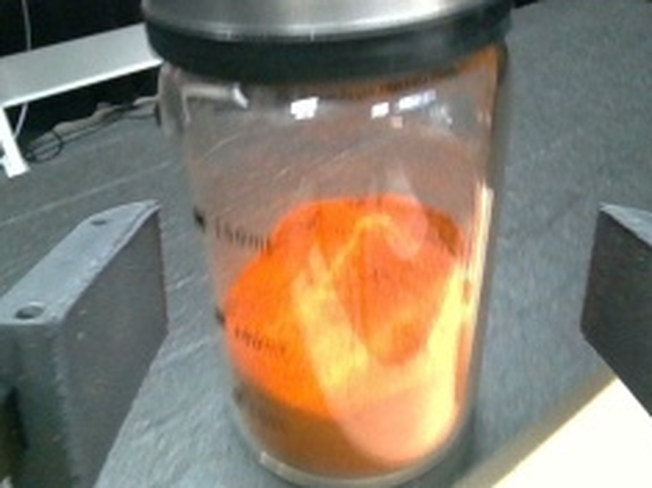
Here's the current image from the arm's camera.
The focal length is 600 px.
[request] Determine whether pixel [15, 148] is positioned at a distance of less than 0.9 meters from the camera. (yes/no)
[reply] no
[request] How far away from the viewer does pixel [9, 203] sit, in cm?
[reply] It's 23.9 centimeters away.
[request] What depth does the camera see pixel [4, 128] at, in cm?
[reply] I'd say 159.6 centimeters.
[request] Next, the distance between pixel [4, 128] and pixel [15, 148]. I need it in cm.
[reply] approx 6.8 centimeters
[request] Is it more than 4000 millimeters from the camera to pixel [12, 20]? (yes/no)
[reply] no
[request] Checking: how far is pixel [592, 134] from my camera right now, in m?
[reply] 0.252 meters or so.
